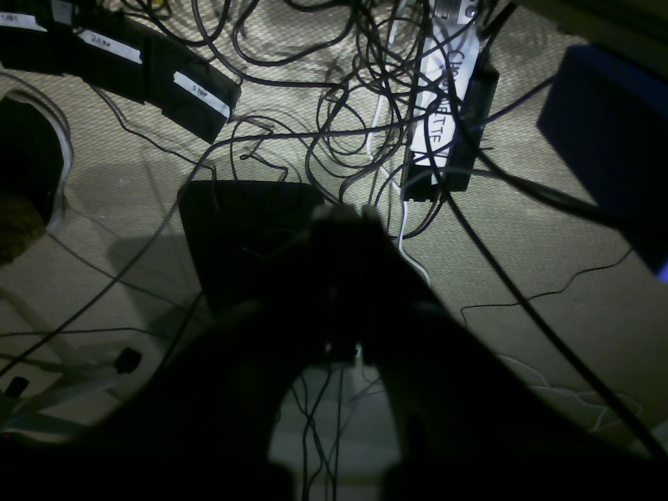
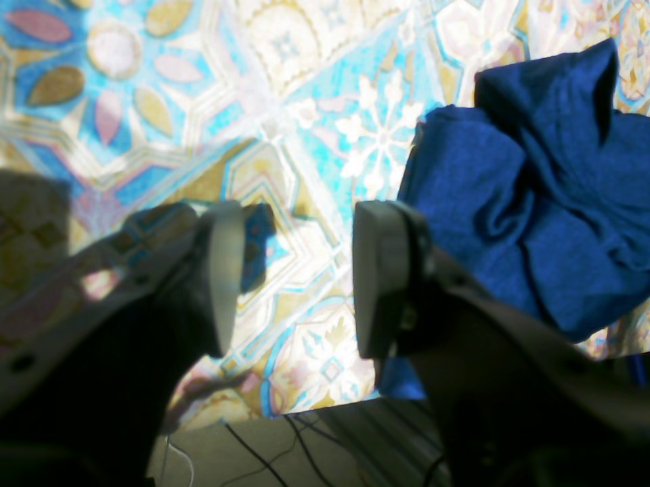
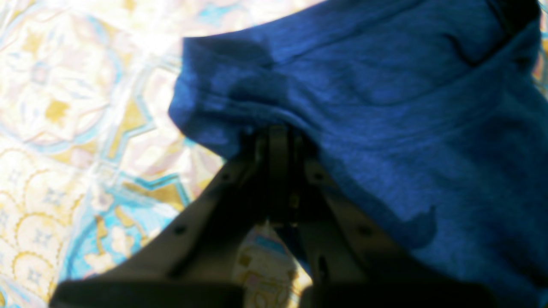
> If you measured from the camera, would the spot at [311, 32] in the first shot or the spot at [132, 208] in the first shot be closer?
Checking the spot at [311, 32] in the first shot against the spot at [132, 208] in the first shot, the one with less depth is the spot at [311, 32] in the first shot.
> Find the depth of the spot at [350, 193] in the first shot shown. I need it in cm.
Relative to the camera, the spot at [350, 193] in the first shot shown sits at a depth of 72.6 cm.
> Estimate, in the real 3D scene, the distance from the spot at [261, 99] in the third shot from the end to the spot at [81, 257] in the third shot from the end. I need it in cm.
The distance of the spot at [261, 99] in the third shot from the end from the spot at [81, 257] in the third shot from the end is about 60.7 cm.
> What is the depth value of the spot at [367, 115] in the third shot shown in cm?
The spot at [367, 115] in the third shot shown has a depth from the camera of 13.6 cm.
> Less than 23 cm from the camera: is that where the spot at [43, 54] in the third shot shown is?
Yes.
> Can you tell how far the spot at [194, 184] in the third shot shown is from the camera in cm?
The picture puts the spot at [194, 184] in the third shot shown at a depth of 14.6 cm.
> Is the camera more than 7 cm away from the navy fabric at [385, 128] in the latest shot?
Yes.
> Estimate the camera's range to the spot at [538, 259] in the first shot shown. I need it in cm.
The camera is separated from the spot at [538, 259] in the first shot shown by 82.3 cm.
